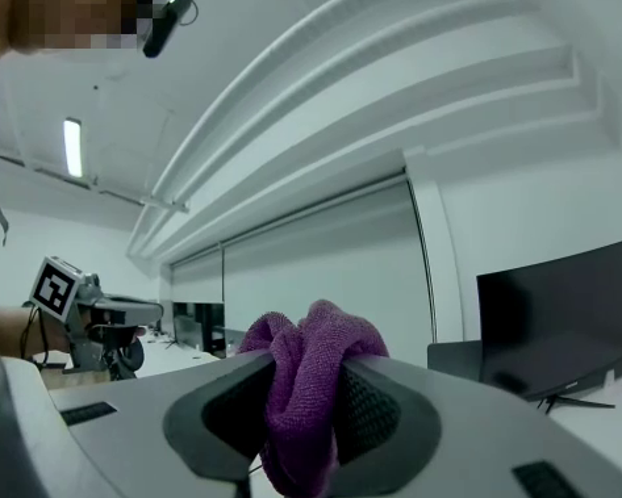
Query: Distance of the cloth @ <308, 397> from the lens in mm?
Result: 75
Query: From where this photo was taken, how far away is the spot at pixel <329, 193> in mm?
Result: 1173
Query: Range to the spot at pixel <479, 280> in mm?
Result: 390
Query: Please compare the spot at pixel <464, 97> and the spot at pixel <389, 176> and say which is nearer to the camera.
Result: spot at pixel <464, 97>
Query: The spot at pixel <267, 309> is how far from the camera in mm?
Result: 1425
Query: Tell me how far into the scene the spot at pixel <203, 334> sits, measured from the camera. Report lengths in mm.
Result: 1440
